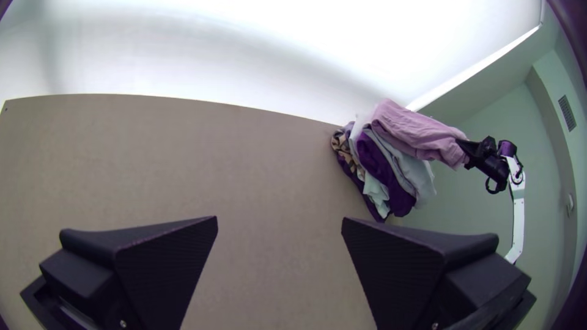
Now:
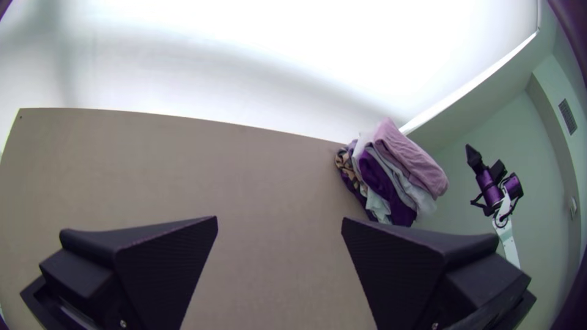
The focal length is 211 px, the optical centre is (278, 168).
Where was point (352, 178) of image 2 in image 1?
[349, 161]
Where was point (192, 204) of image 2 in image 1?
[181, 189]
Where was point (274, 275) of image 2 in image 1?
[269, 263]
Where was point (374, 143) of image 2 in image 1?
[372, 124]
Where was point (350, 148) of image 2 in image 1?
[347, 130]
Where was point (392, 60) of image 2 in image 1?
[391, 42]
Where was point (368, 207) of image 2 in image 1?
[365, 192]
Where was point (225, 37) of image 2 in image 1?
[216, 13]
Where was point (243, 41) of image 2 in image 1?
[236, 17]
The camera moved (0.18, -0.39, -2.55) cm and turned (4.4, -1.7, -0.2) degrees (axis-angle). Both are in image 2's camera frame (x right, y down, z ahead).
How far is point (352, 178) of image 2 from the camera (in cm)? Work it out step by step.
Same point in image 1: (349, 161)
Lens distortion: small
With the camera's turn undone = (349, 161) rotated by (-4.4, 1.7, 0.2) degrees = (356, 177)
Disparity in x = 356 - 352 = 4 px, too small to triangulate
Depth ≈ 59.8 cm
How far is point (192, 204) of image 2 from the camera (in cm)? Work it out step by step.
Same point in image 1: (181, 189)
Lens distortion: too large to triangulate
Depth ≈ 35.2 cm
